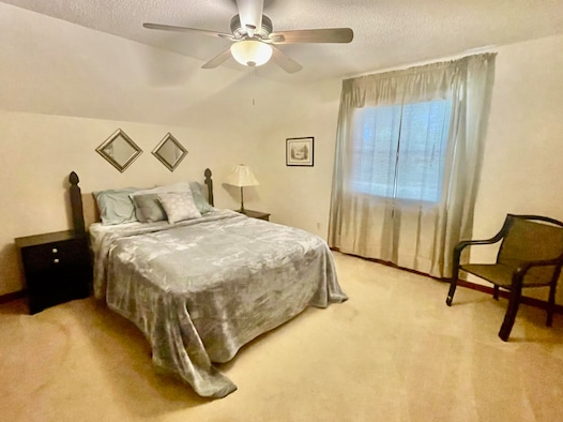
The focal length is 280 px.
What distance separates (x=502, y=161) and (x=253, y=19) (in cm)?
251

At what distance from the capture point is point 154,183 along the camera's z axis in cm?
349

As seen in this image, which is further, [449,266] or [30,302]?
[449,266]

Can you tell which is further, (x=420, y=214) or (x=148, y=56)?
(x=420, y=214)

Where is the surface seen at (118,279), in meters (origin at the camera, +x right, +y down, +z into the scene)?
(-1.26, 0.52, 2.14)

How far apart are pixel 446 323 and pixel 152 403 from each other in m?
2.21

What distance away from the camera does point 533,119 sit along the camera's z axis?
7.99 ft

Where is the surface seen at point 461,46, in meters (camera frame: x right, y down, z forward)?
(1.61, -1.48, 2.51)

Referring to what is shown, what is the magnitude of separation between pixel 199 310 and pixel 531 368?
2.14 metres

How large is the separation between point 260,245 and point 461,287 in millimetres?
2250

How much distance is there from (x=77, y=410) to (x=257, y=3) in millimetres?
2479

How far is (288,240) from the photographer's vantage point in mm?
2342

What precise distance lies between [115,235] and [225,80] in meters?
2.05

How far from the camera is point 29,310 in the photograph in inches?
94.0

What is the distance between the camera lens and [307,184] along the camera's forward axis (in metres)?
4.14

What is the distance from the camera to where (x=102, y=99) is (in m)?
2.70

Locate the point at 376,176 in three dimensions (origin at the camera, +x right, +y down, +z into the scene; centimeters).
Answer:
(114, -42, 338)

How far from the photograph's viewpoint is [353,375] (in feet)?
5.82

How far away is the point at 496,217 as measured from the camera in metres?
2.72

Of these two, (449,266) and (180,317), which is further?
(449,266)

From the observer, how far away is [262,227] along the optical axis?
273cm

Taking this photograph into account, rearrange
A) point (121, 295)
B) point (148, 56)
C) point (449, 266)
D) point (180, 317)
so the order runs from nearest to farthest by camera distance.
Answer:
point (180, 317), point (121, 295), point (148, 56), point (449, 266)

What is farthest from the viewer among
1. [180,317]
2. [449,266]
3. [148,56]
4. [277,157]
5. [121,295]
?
[277,157]
